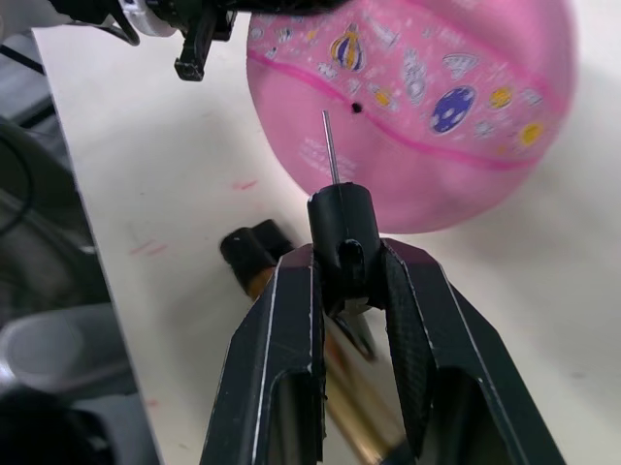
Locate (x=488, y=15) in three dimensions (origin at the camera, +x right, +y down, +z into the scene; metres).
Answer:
(0.073, -0.089, 0.156)

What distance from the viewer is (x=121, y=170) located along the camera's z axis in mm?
337

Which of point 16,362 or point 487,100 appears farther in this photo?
point 16,362

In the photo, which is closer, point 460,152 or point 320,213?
point 320,213

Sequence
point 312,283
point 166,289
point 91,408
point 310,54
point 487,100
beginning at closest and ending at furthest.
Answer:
point 312,283
point 487,100
point 310,54
point 166,289
point 91,408

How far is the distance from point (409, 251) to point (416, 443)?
38mm

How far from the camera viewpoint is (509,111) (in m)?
0.150

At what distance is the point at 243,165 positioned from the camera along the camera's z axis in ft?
1.033

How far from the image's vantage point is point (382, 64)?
18.8cm

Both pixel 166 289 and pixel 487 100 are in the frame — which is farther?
pixel 166 289

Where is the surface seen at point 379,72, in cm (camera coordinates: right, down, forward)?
(3.4, -7.9, 18.8)

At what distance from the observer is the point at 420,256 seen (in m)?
0.081

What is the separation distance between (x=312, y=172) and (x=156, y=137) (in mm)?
205

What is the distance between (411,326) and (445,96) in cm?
13.4

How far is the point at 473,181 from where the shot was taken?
16.5cm

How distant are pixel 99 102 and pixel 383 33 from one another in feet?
1.059

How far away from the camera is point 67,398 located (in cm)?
34.4

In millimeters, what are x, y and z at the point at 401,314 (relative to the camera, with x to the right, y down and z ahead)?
(17, 16, 74)

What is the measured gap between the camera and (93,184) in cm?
33.6

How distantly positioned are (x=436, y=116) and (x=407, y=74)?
2.7 centimetres

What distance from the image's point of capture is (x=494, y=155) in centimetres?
15.7

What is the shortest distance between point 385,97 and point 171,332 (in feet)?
0.670

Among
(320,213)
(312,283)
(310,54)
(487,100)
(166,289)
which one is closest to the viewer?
(312,283)
